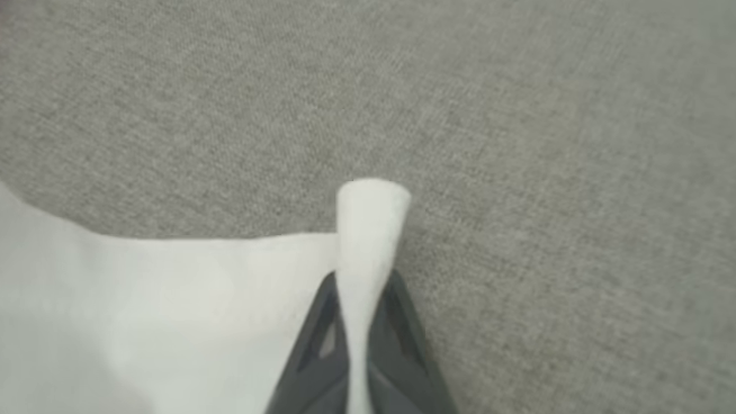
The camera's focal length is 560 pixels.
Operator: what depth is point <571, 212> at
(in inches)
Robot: Its depth is about 5.2 inches.
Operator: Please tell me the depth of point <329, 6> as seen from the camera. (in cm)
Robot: 17.0 centimetres.
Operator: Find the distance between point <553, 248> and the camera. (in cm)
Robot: The camera is 12.8 centimetres from point <553, 248>.
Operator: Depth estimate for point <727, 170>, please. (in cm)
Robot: The camera is 14.2 centimetres from point <727, 170>.
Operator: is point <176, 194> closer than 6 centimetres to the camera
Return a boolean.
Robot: False
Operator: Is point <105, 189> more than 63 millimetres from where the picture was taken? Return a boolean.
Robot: True
